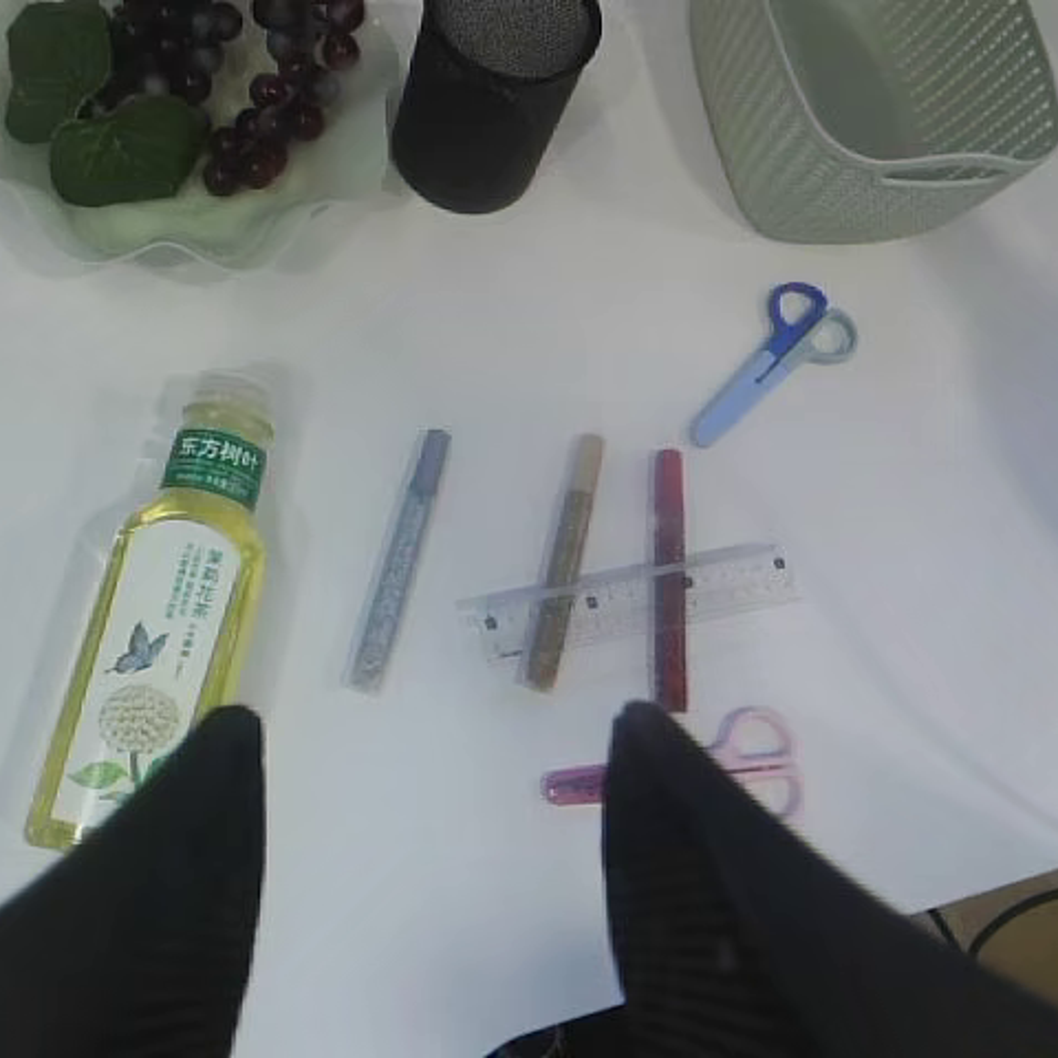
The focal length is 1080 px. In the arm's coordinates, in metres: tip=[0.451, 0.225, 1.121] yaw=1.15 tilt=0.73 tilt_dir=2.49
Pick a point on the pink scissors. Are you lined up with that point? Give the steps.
Pink scissors: at (752, 748)
Spot straight below the gripper: (246, 853)
Offset right in the picture: about 0.231 m
Offset up in the picture: about 0.049 m
Picture right, in the arm's axes = (cos(yaw), sin(yaw)) = (cos(1.15), sin(1.15)) = (0.408, 0.913)
Picture up, in the arm's axes = (-sin(yaw), cos(yaw)) = (-0.913, 0.408)
Move = offset right * picture right + offset up * picture up = 0.231 * (0.408, 0.913) + 0.049 * (-0.913, 0.408) = (0.050, 0.231) m
New position = tip + move = (0.451, 0.225) + (0.050, 0.231) = (0.501, 0.456) m
Length of the move = sqrt(0.050^2 + 0.231^2) = 0.236 m
Lined up (within 0.02 m)? 0.236 >= 0.02, so no
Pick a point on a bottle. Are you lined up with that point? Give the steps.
Bottle: at (175, 611)
Spot straight below the gripper: (246, 853)
Offset right in the picture: about -0.036 m
Offset up in the picture: about 0.086 m
Picture right, in the arm's axes = (cos(yaw), sin(yaw)) = (cos(1.15), sin(1.15)) = (0.408, 0.913)
Picture up, in the arm's axes = (-sin(yaw), cos(yaw)) = (-0.913, 0.408)
Move = offset right * picture right + offset up * picture up = -0.036 * (0.408, 0.913) + 0.086 * (-0.913, 0.408) = (-0.093, 0.002) m
New position = tip + move = (0.451, 0.225) + (-0.093, 0.002) = (0.358, 0.227) m
Length of the move = sqrt((-0.093)^2 + 0.002^2) = 0.093 m
Lined up (within 0.02 m)? 0.093 >= 0.02, so no
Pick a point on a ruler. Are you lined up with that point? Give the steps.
Ruler: at (741, 578)
Spot straight below the gripper: (246, 853)
Offset right in the picture: about 0.231 m
Offset up in the picture: about 0.128 m
Picture right, in the arm's axes = (cos(yaw), sin(yaw)) = (cos(1.15), sin(1.15)) = (0.408, 0.913)
Picture up, in the arm's axes = (-sin(yaw), cos(yaw)) = (-0.913, 0.408)
Move = offset right * picture right + offset up * picture up = 0.231 * (0.408, 0.913) + 0.128 * (-0.913, 0.408) = (-0.023, 0.263) m
New position = tip + move = (0.451, 0.225) + (-0.023, 0.263) = (0.428, 0.488) m
Length of the move = sqrt((-0.023)^2 + 0.263^2) = 0.264 m
Lined up (within 0.02 m)? 0.264 >= 0.02, so no
